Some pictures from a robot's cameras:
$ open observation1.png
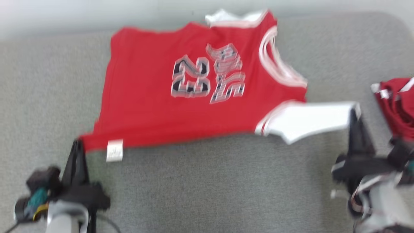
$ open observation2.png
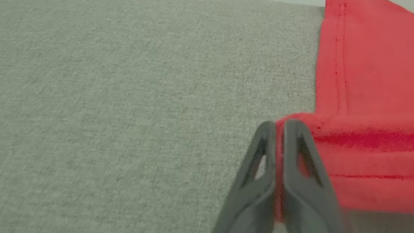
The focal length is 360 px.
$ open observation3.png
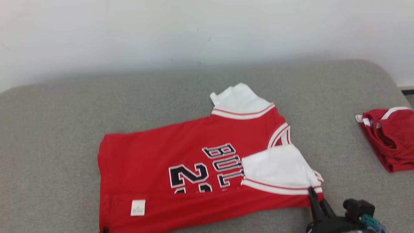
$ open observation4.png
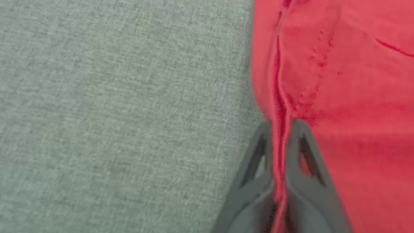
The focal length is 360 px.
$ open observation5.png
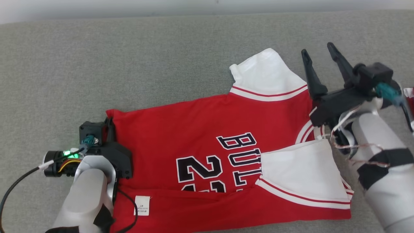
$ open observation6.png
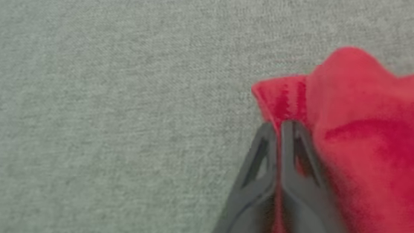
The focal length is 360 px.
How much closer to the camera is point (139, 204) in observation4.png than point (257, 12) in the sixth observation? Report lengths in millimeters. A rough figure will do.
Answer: 27 mm.
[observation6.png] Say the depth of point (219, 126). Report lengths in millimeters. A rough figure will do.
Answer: About 114 mm.
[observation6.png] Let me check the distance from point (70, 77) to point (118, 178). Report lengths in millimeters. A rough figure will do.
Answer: About 53 mm.
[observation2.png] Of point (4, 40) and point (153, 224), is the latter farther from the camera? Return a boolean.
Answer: False
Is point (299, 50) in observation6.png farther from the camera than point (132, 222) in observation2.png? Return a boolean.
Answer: False
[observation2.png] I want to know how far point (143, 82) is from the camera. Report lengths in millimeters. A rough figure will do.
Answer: About 211 mm.
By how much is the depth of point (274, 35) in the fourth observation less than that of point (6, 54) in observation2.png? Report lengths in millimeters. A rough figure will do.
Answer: 102 mm.
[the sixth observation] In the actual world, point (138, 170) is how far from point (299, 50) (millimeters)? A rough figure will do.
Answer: About 65 mm.
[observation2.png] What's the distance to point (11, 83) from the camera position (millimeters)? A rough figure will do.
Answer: About 216 mm.
